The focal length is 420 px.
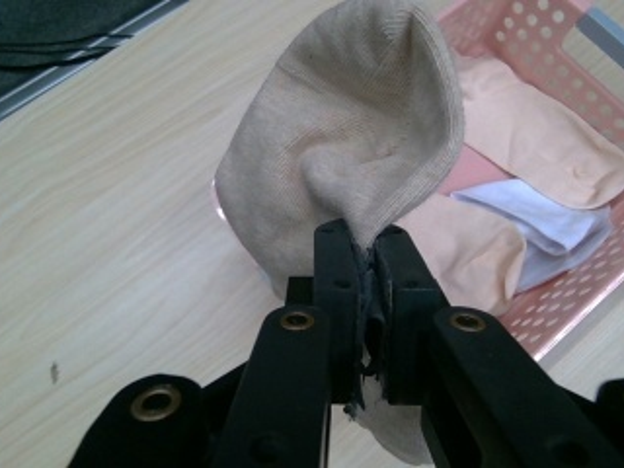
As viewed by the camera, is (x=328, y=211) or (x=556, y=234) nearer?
(x=328, y=211)

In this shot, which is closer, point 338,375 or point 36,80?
point 338,375

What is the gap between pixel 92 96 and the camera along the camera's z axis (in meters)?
0.39

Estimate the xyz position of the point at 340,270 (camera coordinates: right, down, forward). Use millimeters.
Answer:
(6, 8, 88)

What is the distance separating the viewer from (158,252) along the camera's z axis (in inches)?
13.80

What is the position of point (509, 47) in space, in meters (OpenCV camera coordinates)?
(0.173, -0.163, 0.363)

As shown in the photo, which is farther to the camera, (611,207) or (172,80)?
(172,80)

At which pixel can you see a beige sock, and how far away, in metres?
[348,137], 0.139 metres

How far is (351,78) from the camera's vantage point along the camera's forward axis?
13.0cm

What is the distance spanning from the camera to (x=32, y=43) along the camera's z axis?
115.8 cm

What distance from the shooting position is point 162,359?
330 millimetres

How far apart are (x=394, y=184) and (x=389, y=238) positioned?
18 mm

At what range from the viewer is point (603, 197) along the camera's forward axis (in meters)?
0.33

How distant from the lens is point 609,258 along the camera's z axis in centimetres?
27.9

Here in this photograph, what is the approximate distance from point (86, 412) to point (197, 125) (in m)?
0.25

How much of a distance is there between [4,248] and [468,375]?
1.334ft

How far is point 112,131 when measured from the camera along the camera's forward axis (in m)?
0.38

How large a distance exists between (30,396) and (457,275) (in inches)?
13.30
